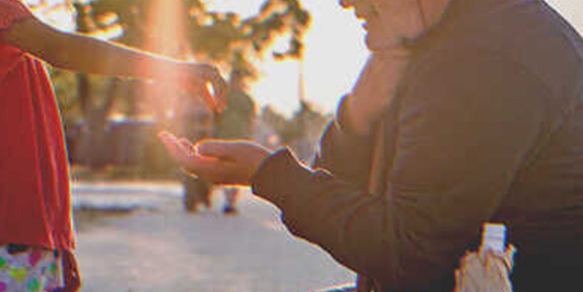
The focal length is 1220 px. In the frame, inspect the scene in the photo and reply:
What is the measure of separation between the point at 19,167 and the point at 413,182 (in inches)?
43.7

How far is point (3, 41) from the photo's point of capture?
8.88ft

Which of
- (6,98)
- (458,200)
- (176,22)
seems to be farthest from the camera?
(176,22)

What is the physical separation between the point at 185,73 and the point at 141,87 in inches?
2579

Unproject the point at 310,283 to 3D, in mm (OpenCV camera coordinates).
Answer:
(123, 911, 8202)

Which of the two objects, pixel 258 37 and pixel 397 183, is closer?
pixel 397 183

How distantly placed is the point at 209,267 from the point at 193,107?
10.4 metres

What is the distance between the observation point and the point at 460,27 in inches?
82.0

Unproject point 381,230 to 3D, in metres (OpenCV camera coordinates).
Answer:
(0.15, 0.14, 2.00)

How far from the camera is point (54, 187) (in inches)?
110

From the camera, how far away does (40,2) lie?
39664 millimetres

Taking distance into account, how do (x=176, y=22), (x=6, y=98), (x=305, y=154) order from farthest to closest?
1. (x=305, y=154)
2. (x=176, y=22)
3. (x=6, y=98)

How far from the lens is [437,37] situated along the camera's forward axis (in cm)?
215

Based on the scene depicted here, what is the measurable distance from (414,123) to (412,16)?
285 mm

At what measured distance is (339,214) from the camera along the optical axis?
2.04m

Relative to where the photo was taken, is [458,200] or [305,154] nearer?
[458,200]

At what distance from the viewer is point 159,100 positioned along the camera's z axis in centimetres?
4904

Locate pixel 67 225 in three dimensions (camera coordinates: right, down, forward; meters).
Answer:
(-0.53, 0.19, 2.85)

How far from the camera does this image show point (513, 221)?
2051mm

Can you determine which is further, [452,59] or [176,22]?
[176,22]

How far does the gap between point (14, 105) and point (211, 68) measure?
48cm

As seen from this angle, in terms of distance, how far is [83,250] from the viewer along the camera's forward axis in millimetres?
10495

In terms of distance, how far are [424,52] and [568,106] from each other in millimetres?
274
